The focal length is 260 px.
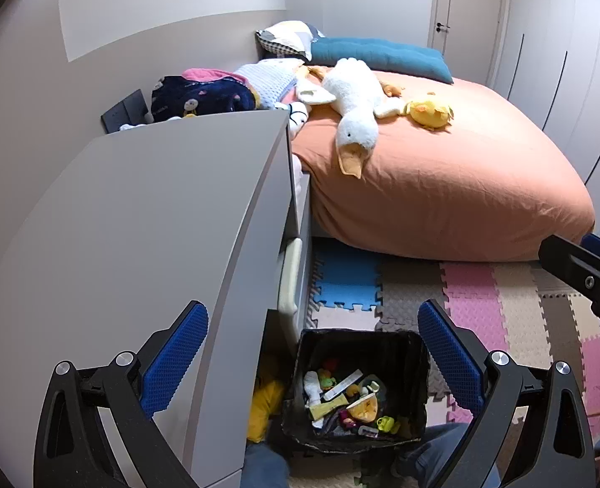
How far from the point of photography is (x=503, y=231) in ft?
2.67

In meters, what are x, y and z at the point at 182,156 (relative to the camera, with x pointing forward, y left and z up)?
(0.316, 0.162, 0.119)

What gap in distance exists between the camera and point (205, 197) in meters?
0.26

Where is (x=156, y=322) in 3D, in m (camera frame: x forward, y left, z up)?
(0.171, 0.111, -0.061)

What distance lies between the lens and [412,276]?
3.300ft

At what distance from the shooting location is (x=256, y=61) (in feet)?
4.68

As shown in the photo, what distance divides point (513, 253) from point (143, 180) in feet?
4.37

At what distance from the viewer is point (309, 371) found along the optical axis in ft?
2.47

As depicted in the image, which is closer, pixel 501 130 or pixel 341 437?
pixel 341 437

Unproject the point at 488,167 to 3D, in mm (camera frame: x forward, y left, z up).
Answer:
(744, -696, 281)

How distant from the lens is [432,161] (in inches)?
30.05

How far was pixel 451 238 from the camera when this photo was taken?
2.933ft

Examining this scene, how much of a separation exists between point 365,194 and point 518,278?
3.035 ft

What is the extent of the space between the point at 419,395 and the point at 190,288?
2.301 ft

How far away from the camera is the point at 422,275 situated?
1.00 meters

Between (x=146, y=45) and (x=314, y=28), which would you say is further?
(x=314, y=28)

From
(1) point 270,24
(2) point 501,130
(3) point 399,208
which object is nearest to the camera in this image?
(3) point 399,208

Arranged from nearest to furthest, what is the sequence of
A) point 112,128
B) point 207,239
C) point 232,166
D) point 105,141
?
point 207,239 → point 232,166 → point 105,141 → point 112,128

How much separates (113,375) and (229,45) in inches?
57.77

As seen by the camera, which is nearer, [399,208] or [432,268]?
[399,208]

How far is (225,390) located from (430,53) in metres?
2.33

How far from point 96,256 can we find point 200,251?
0.13 m

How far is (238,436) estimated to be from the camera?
21.8 centimetres
